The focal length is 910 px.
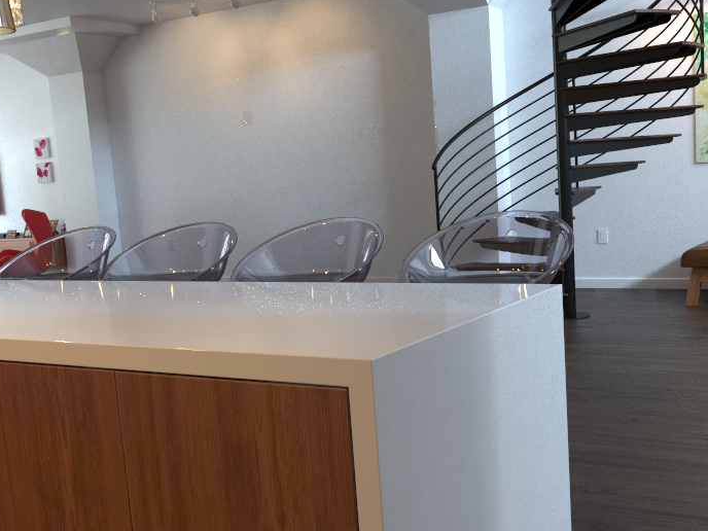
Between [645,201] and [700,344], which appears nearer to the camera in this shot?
[700,344]

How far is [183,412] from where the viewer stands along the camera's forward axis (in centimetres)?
176

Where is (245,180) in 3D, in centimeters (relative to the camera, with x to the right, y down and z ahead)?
(-119, -93, 1019)

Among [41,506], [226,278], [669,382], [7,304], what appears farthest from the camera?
[226,278]

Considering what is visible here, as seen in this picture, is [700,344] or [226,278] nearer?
[700,344]

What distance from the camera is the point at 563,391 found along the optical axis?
7.43ft

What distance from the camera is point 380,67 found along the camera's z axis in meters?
9.09

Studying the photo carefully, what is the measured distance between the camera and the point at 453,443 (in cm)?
175

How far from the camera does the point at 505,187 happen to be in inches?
330

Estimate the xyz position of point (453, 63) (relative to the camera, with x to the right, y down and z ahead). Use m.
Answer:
(0.90, -1.83, 8.32)

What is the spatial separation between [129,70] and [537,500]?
9.75 metres

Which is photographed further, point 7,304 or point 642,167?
point 642,167

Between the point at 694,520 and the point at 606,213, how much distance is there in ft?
17.9

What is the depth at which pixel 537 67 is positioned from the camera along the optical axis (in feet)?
26.9

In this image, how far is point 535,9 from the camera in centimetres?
815

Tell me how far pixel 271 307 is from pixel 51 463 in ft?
1.98

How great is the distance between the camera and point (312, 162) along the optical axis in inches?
381

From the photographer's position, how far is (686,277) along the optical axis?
7.69 meters

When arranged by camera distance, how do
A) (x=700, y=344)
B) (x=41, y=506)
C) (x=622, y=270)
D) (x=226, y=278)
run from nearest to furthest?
1. (x=41, y=506)
2. (x=700, y=344)
3. (x=622, y=270)
4. (x=226, y=278)

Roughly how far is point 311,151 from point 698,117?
3941mm

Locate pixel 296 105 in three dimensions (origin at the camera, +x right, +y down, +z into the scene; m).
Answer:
(-0.59, -1.67, 9.69)

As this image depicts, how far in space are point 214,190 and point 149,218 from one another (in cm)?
110

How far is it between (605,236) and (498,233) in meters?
5.45
